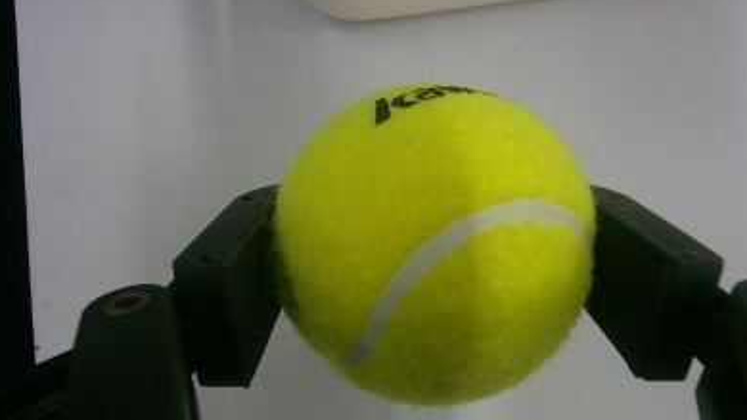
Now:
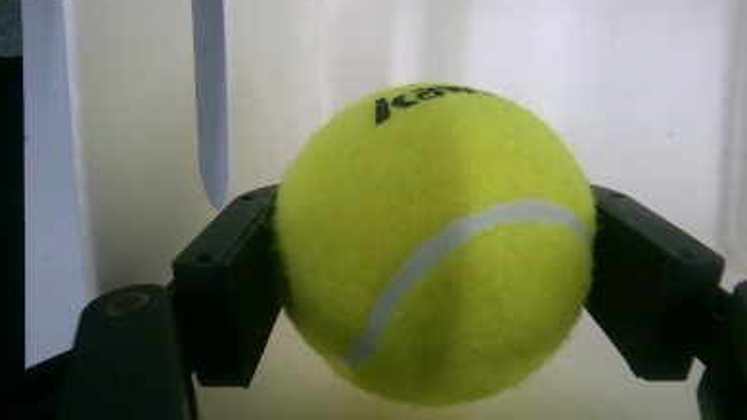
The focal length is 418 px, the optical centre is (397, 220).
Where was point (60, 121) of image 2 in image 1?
out of view
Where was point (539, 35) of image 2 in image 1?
out of view
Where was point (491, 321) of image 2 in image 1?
moved
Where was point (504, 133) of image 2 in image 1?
moved
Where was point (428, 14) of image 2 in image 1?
out of view
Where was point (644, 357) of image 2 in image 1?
on the gripper
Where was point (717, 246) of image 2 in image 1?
out of view
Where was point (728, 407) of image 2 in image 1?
on the gripper
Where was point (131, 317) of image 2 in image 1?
on the gripper
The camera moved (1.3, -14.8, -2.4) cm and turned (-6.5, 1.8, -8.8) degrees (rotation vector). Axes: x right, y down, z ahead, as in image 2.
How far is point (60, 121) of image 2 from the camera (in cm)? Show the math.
In image 1: out of view, so can't triangulate
Depth ≈ 20.8 cm
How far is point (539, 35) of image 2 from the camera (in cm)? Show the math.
In image 1: out of view, so can't triangulate
Depth ≈ 21.0 cm
